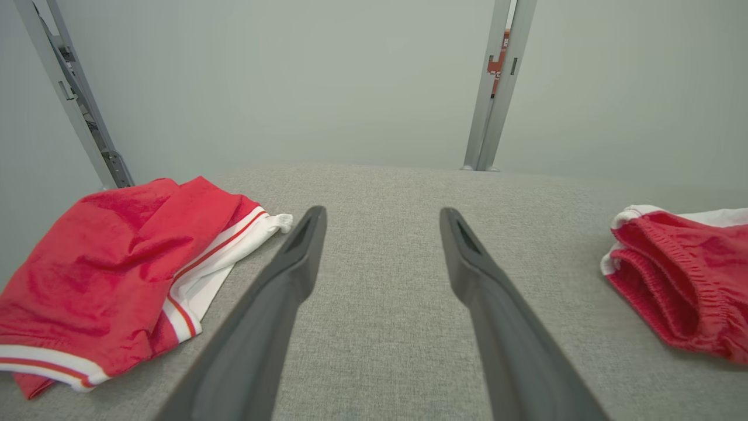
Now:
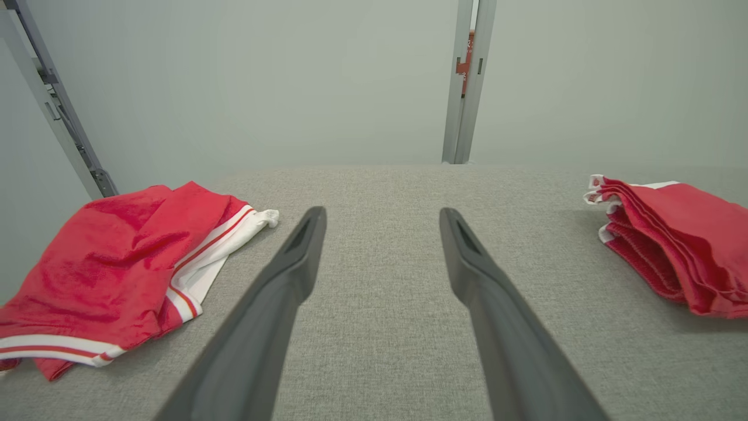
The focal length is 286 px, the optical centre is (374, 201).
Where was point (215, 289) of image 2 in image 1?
[218, 303]
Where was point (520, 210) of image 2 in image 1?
[561, 232]
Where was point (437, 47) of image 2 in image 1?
[470, 43]
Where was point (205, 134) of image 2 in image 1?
[220, 121]
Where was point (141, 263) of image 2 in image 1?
[138, 270]
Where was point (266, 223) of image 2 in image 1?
[278, 229]
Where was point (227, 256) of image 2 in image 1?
[233, 264]
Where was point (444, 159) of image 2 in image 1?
[466, 163]
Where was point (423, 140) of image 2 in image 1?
[446, 141]
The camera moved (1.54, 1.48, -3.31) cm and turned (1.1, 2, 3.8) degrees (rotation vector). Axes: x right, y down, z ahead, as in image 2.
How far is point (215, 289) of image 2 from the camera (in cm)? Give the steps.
Match in image 1: (218, 303)
Lens distortion: small
Corrected for the turn = (218, 303) rotated by (-1.1, -2, -3.8) degrees = (211, 322)
Shift in y = 322 - 289 = 33 px
Pixels from centre = 322 - 201 = 121 px
Depth = (focal length * move down - pixels from centre * move ahead) / shift = (286 * 1.48 - 121 * (-3.31)) / 33 = (423.28 - (-400.51)) / 33 = 823.79 / 33 = 25.0 cm
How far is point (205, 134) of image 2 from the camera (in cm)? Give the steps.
Match in image 1: (220, 121)
Lens distortion: small
Corrected for the turn = (220, 121) rotated by (-1.1, -2, -3.8) degrees = (203, 136)
Shift in x = 203 - 205 = -2 px, too small to triangulate
Depth ≈ 74.1 cm
